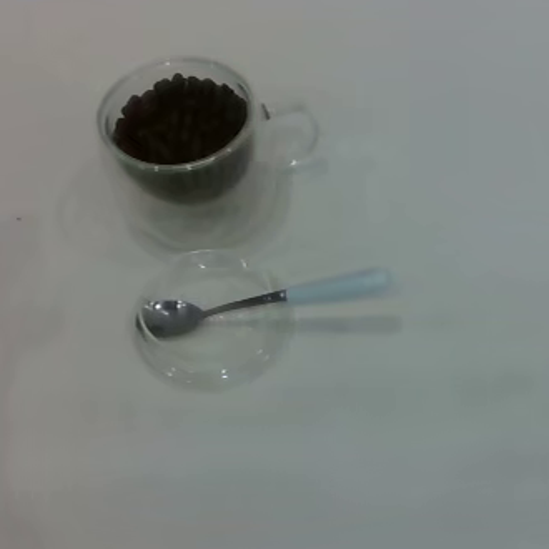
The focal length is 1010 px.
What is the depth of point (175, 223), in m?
0.598
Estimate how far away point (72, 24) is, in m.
0.710
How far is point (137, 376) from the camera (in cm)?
55.5
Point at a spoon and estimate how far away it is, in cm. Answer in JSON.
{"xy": [167, 316], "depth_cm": 56.7}
